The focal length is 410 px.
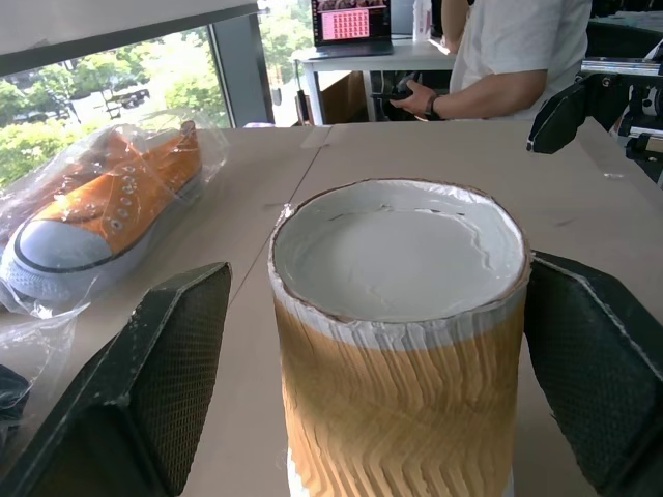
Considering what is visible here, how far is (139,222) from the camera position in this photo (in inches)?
14.60

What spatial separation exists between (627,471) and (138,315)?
3.16 inches

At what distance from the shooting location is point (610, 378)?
0.206 feet

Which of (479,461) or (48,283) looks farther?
(48,283)

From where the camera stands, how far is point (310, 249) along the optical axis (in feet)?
0.316

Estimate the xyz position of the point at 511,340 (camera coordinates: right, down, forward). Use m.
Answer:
(0.033, 0.017, 0.076)

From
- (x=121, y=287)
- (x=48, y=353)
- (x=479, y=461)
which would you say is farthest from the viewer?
(x=121, y=287)

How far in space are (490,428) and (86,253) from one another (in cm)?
33.1

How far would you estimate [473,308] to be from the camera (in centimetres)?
7.0

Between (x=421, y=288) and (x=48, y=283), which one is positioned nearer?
(x=421, y=288)

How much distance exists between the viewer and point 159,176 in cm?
41.4

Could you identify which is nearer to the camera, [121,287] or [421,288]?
[421,288]

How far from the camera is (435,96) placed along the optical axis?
101.1cm

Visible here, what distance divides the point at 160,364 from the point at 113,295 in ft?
1.062

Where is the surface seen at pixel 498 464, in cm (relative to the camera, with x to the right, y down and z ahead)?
(3.7, 4.8, 9.0)

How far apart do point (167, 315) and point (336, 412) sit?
37 mm

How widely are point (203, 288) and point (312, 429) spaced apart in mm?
37

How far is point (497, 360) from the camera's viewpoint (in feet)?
0.245

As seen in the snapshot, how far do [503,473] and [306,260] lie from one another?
0.221 feet

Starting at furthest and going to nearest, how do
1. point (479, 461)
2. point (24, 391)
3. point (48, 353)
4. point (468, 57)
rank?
point (468, 57), point (48, 353), point (24, 391), point (479, 461)

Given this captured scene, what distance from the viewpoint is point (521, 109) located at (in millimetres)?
871

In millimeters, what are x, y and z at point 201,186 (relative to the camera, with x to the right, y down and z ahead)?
(-157, -77, 494)

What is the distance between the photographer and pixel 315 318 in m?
0.073
